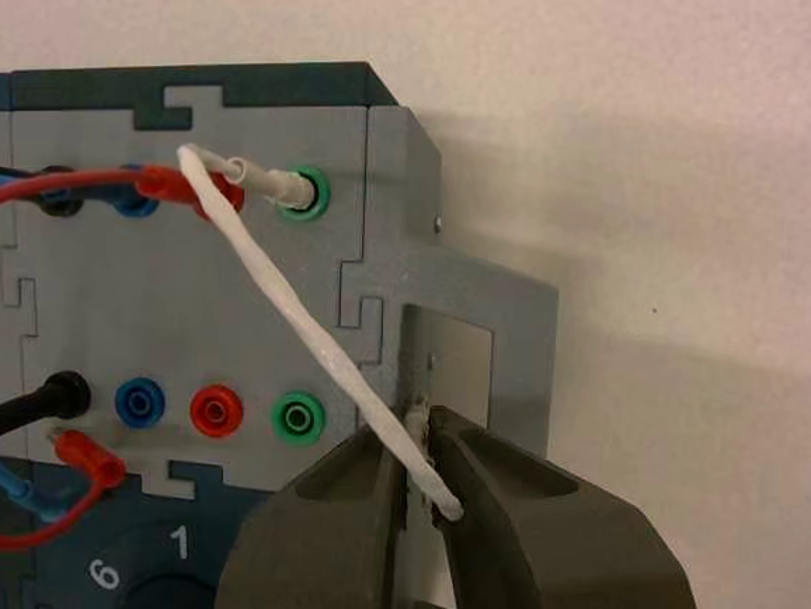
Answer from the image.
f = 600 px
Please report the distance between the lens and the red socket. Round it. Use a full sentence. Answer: The red socket lies at roughly 0.16 m from the camera.
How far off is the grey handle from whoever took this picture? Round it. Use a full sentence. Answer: From the viewpoint of this photo, the grey handle is 0.14 m away.
